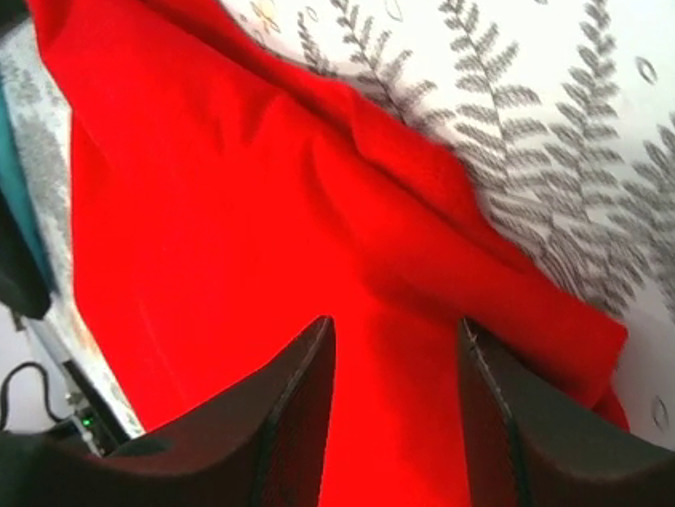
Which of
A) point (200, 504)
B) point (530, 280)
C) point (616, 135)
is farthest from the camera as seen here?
point (530, 280)

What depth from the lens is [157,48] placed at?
201 mm

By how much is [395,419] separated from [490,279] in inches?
2.35

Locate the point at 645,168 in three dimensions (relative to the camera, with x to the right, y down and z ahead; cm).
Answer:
(5.5, -1.5, 10.6)

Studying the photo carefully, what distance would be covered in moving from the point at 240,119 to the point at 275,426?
11.7 centimetres

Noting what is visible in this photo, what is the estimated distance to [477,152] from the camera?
0.14 m

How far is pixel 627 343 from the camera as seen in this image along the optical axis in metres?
0.12

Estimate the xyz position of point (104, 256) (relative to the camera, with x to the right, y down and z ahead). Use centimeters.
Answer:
(-10.7, 0.1, 30.2)

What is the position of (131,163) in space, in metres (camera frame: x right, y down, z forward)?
(-0.073, -0.032, 0.232)

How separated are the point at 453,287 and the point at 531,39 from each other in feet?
0.18

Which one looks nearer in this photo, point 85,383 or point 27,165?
point 27,165

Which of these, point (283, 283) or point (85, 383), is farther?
point (85, 383)

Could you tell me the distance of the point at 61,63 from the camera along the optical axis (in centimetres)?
23.5

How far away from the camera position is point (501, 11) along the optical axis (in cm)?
12.1

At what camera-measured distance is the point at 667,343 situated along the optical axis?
0.11m

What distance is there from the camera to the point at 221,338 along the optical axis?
237mm

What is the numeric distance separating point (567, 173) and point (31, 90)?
0.40 m

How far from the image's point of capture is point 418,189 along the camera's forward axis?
0.14m

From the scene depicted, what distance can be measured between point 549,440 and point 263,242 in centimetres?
13.5

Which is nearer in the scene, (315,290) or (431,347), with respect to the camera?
(431,347)

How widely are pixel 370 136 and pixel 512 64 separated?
41 mm

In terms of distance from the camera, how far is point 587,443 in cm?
7.2

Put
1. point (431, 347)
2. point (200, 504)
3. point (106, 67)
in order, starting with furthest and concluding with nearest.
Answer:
point (106, 67) > point (431, 347) > point (200, 504)
